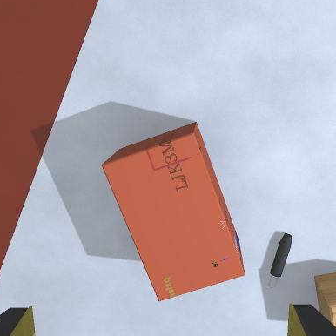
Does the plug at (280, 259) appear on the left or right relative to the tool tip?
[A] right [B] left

A

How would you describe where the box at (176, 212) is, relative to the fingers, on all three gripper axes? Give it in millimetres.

Right 2 millimetres, up 2 millimetres and forward 106 millimetres.

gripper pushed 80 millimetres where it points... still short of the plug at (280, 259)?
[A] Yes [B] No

A

